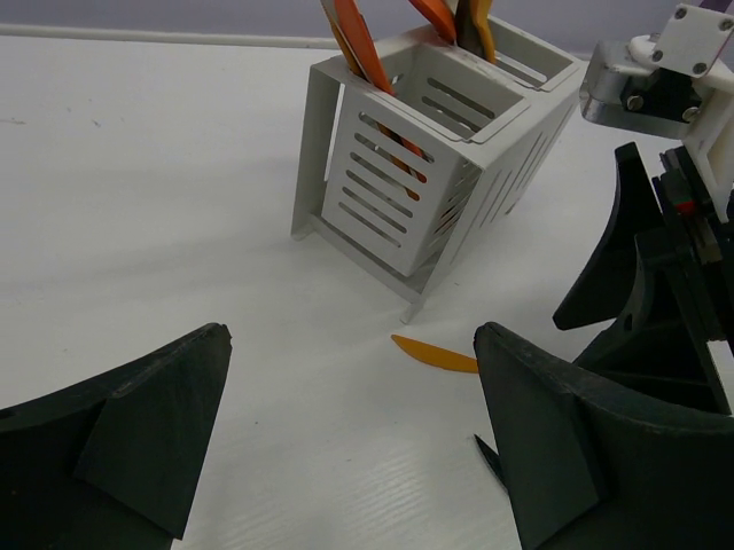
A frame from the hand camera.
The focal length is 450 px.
Could you check if the spot at pixel (x=357, y=20) is closer to the camera than 40 cm? Write 1 for yes and 0 for no.
1

Estimate, in the real 3D scene, the distance from the spot at pixel (x=357, y=20) to the spot at pixel (x=505, y=40). A rough figure will do.
18 cm.

Estimate the camera's range to the spot at pixel (x=505, y=40). A rough figure will do.
33 cm.

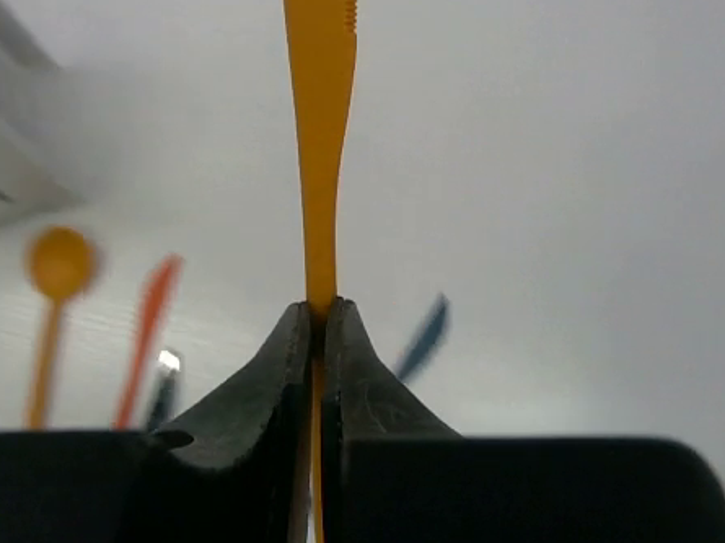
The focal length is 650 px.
Could you check if the spot at pixel (x=219, y=323) is closer to the camera than 80 cm? Write 1 for yes and 0 for no.
1

Estimate, in the real 3D scene, the distance from the spot at pixel (x=219, y=323) to the spot at pixel (x=662, y=157). A rough figure will do.
31 cm.

Estimate the camera's range to the spot at pixel (x=85, y=106). A rough figure will do.
45 cm.

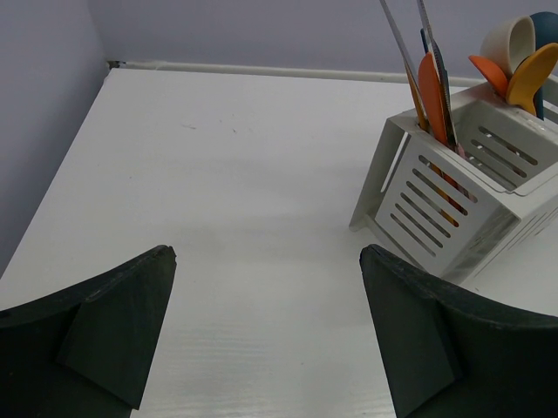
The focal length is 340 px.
Could you check if the spot at pixel (x=283, y=272) is closer to the camera than 50 cm? Write 1 for yes and 0 for no.
1

Estimate, in the real 3D scene, the distance from the spot at pixel (x=286, y=23) to the spot at pixel (x=146, y=149). A rough figure will do.
29 cm.

Estimate the camera's range to the spot at pixel (x=474, y=48). A rough figure will do.
55 cm.

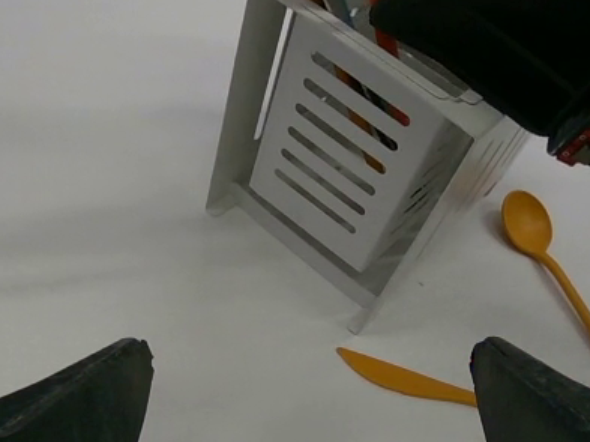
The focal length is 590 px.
Could you check if the spot at pixel (x=445, y=151) is closer to the camera than 55 cm? Write 1 for yes and 0 for no.
1

Estimate, in the real 3D scene, the distance from the spot at pixel (x=544, y=272) to the spot at pixel (x=255, y=134). A rough figure will do.
20 cm.

Estimate the camera's range to the spot at pixel (x=255, y=134). A rough figure will do.
30 cm.

